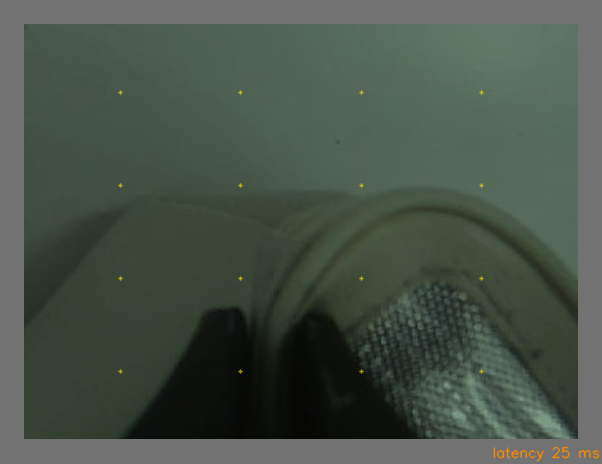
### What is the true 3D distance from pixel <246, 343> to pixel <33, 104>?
about 6.5 inches

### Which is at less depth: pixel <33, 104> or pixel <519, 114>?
pixel <33, 104>

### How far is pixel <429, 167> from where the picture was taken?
about 12.1 inches

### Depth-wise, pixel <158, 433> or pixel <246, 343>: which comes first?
pixel <158, 433>

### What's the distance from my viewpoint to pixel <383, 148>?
about 11.8 inches

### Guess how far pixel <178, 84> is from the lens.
about 10.5 inches

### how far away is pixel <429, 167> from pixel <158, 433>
about 9.3 inches

